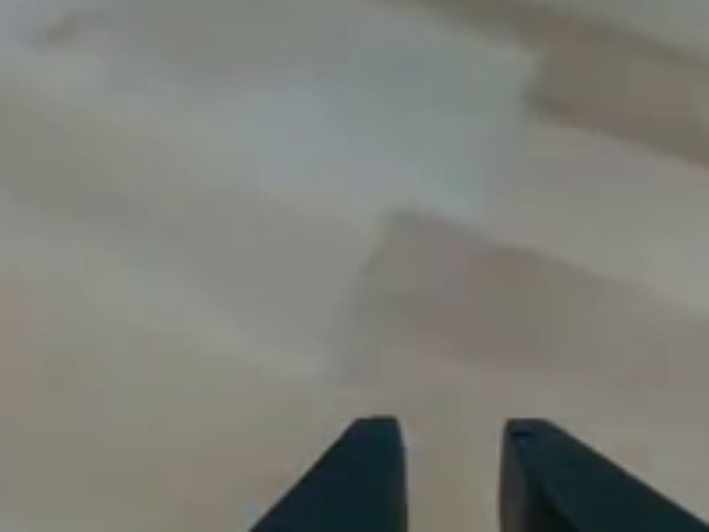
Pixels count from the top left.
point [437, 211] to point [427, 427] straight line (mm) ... 48
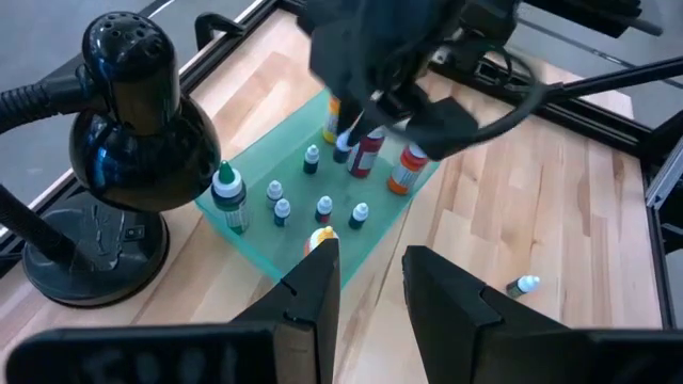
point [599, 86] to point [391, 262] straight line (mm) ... 460
